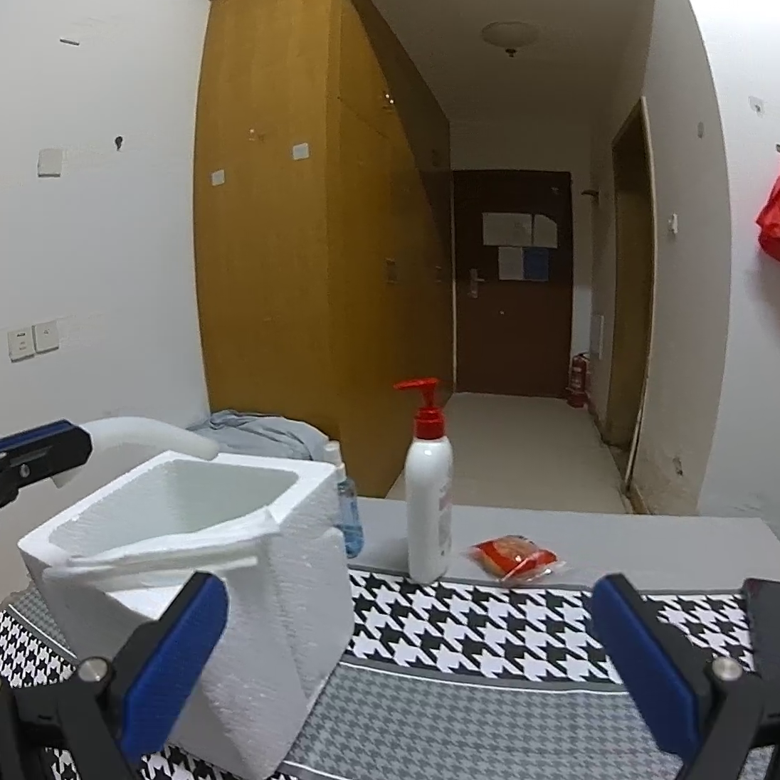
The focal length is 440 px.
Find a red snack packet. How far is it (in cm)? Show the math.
Location: (514, 555)
Edges: (480, 565), (548, 550)
Size in pixels = √((548 - 480)² + (565 - 550)²) = 70 px
Real size ≈ 7.2 cm
Distance from the camera = focal length × real size / size in pixels = 440 × 7.2 / 70 = 45.3 cm
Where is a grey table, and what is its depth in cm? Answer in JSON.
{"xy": [621, 536], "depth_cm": 47.8}
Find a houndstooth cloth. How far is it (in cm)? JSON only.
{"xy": [479, 678], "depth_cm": 31.1}
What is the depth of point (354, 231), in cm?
152.0
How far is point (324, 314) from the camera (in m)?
1.415
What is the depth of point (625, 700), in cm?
26.8
